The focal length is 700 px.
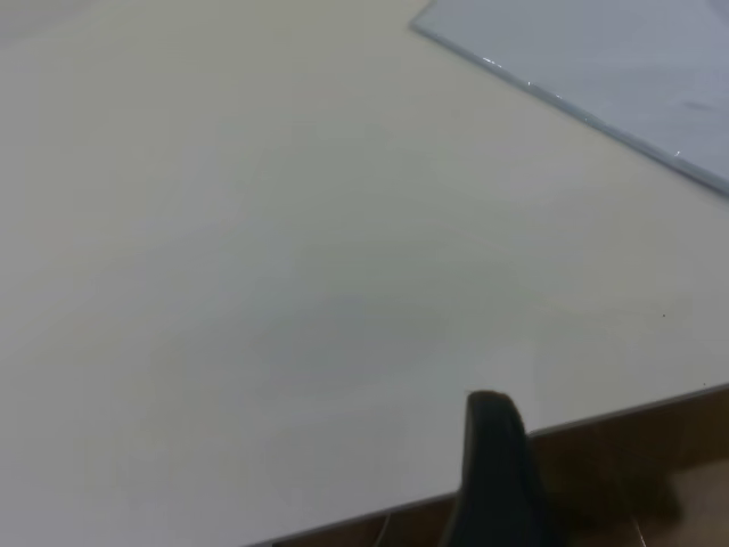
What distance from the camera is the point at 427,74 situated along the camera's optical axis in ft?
1.967

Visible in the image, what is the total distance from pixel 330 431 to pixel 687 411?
27.2cm

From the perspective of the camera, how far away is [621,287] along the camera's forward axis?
1.646 ft

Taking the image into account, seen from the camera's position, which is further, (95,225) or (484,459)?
(95,225)

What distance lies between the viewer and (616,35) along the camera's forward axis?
1.980 ft

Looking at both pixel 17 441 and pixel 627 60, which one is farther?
pixel 627 60

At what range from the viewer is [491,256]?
51.8 cm

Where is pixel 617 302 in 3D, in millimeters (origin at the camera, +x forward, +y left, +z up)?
(497, -174, -15)

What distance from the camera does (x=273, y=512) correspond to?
448mm

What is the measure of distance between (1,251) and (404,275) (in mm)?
312

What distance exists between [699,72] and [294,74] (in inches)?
13.34

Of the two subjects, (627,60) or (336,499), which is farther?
(627,60)

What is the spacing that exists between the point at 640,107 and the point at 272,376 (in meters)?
0.363

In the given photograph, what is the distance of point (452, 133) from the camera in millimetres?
570

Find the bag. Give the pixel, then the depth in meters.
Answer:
(615,57), 0.593 meters

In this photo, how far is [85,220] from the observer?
0.553 m

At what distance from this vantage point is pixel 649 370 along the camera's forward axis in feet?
1.555

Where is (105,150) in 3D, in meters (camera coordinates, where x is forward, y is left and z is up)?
(0.582, 0.221, 0.108)
